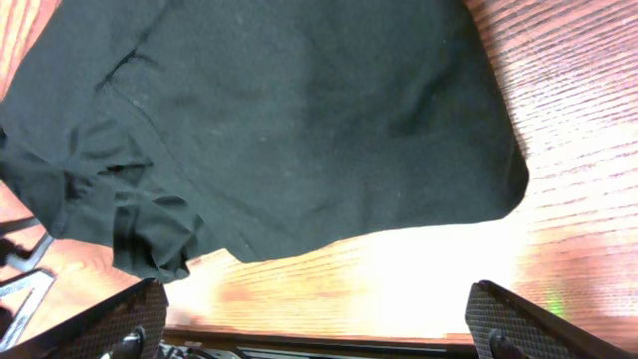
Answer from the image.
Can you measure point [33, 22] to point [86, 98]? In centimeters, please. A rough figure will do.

~5 cm

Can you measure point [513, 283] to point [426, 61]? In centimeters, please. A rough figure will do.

~18 cm

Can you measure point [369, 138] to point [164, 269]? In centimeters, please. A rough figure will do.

~29 cm

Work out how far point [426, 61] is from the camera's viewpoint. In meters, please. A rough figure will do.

~0.15 m

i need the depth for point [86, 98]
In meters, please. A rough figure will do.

~0.23 m

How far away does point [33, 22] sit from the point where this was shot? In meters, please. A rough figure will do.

~0.22 m

